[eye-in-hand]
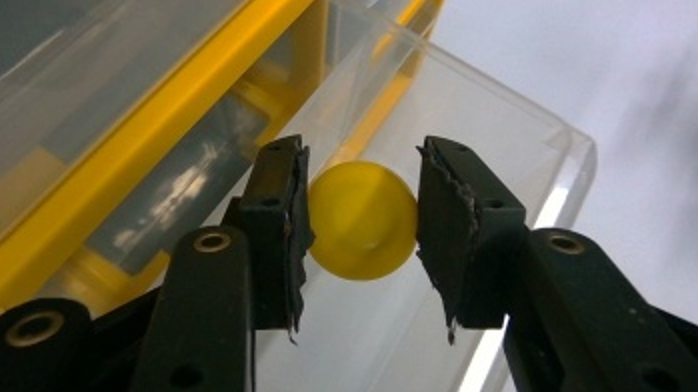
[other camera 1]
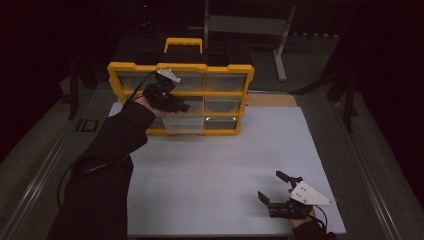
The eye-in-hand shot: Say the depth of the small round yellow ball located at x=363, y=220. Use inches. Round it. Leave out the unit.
3
